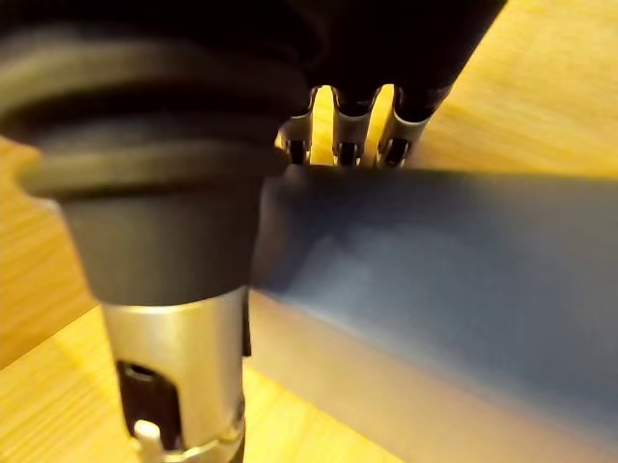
Question: Report the depth value at the folder at (454, 260). (Unit: centimetres) Leave out the unit.
Answer: 8.9

Question: Which of the surface at (21, 96) or the surface at (538, 403) is the shorter distance from the camera?
Answer: surface at (21, 96)

Question: How far are the folder at (454, 260) and the surface at (21, 96) from each other, in centimetres? Leave out the unit.
Answer: 10.3

Question: Need to know the nearer one: the surface at (607, 352) or the surface at (533, 39).
Answer: surface at (607, 352)

Question: Depth-wise, which is further back, the surface at (477, 375) or the surface at (536, 117)?
Answer: surface at (536, 117)

Question: How far would I have to move to get from the surface at (536, 117) to the surface at (533, 39) in a straight line, in centimetres? Leave out the unit.
Answer: 2.9

Question: Depth reading at the surface at (595, 341), in centimetres? Leave out the unit.
Answer: 6.6

